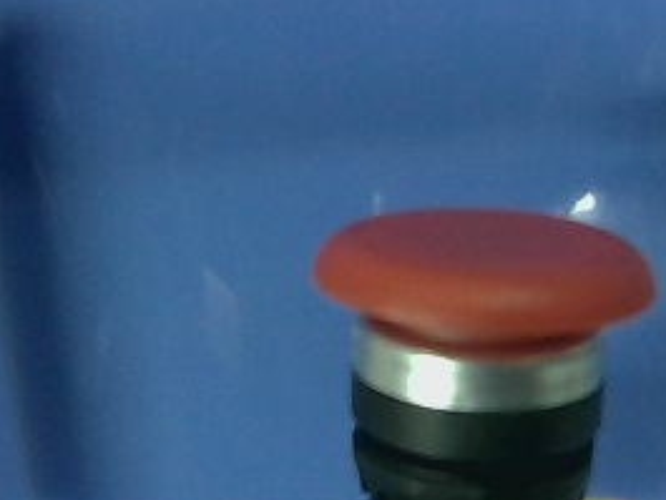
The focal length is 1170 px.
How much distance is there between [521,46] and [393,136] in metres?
0.025

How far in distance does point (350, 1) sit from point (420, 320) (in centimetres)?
7.3

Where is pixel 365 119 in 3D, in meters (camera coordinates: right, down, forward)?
(0.005, -0.021, 0.185)

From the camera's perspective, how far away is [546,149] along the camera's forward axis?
0.186 m

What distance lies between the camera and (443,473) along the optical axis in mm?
129

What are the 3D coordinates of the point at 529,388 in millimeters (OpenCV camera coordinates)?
(21, 15, 126)

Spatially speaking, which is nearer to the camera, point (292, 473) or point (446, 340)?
point (446, 340)

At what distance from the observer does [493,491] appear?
129mm

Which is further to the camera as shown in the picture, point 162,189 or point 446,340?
point 162,189

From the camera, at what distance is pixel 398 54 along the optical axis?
0.182 metres

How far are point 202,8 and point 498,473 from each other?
9.1 centimetres

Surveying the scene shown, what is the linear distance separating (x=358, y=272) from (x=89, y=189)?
0.248 feet

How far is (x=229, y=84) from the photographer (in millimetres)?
184

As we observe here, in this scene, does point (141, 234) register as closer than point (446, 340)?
No

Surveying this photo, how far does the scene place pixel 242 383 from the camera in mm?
196

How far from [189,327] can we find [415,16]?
6.3 cm

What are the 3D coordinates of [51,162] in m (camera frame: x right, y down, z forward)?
(-0.045, -0.014, 0.189)

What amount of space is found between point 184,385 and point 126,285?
0.019 meters

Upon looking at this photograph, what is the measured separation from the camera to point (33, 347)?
0.641 feet

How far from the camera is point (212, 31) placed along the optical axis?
0.599 ft

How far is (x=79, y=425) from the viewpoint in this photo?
19.8 cm
